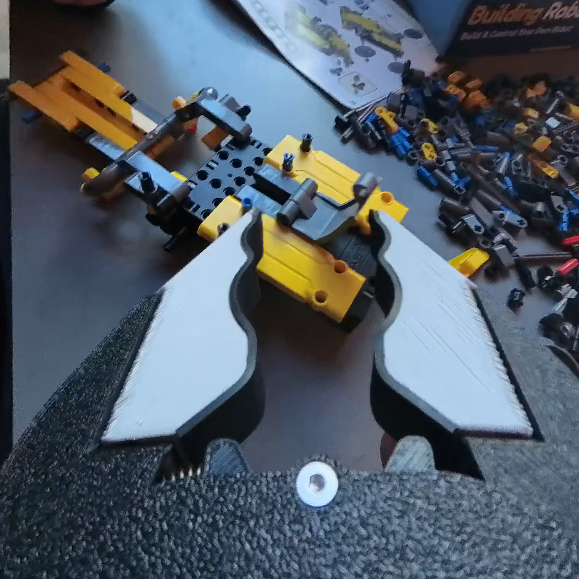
For the point at 326,503 versus the point at 120,338, the deeper object is the point at 120,338.
Comparing the point at 158,572 and the point at 104,345, the more distant object is the point at 104,345.
The distance separating the point at 281,197 and the point at 326,503 is roughly 0.135 m.
